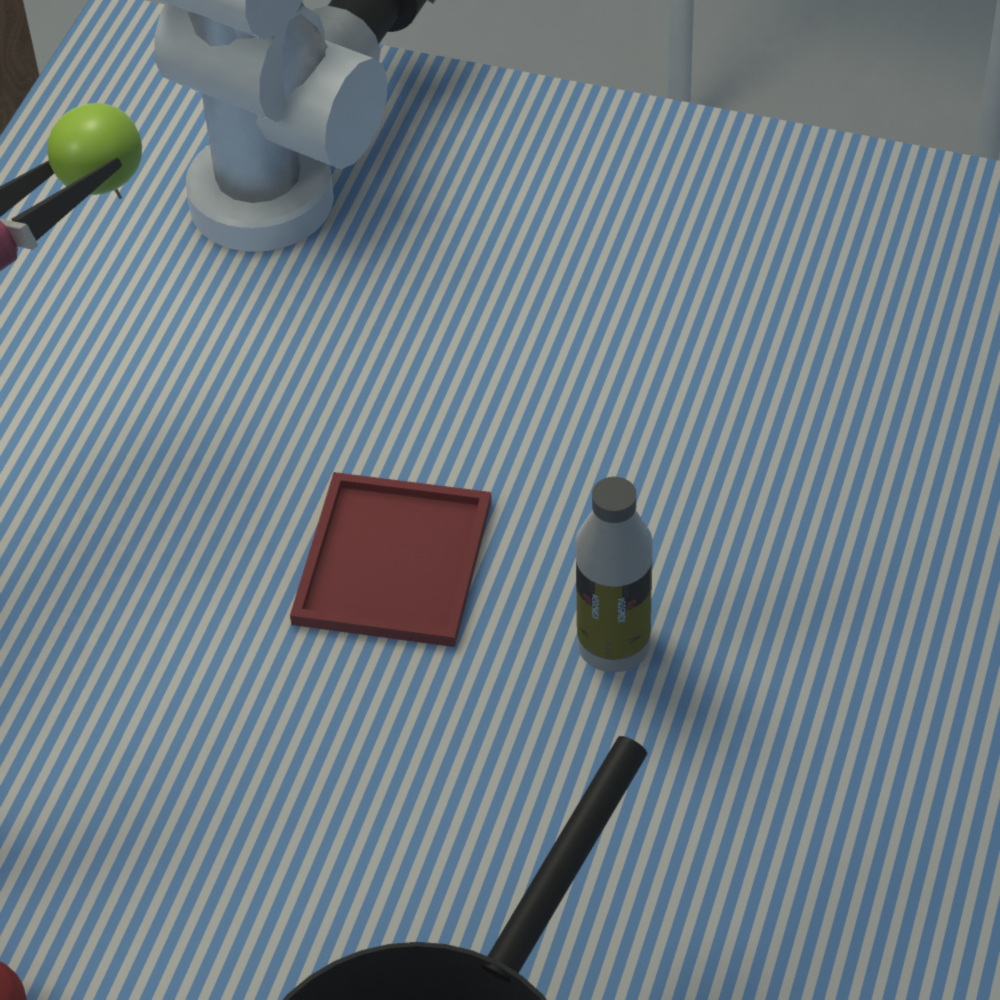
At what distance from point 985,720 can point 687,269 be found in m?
0.487

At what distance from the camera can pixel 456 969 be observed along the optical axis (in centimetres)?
157.3

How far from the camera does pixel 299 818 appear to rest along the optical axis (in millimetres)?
1758

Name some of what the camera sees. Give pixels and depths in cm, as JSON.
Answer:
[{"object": "tray", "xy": [392, 559], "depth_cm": 189.8}]

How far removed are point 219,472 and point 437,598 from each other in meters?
0.212

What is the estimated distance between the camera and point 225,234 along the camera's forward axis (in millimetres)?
2102

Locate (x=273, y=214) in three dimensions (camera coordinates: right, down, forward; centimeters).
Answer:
(-18.4, -23.3, 209.2)

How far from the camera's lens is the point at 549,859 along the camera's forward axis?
1.583m

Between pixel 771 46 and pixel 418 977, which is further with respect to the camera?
pixel 771 46

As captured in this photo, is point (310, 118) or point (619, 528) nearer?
point (619, 528)

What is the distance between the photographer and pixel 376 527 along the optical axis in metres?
1.918

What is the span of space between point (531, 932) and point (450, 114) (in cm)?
88.7

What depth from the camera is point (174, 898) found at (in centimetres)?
172.0

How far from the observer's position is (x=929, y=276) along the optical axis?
2.072 metres

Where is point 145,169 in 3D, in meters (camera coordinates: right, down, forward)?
(-0.301, -0.281, 2.184)

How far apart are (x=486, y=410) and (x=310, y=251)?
23.1 cm

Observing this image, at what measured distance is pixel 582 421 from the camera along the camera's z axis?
1.984 m

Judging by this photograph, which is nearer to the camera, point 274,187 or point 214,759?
point 214,759
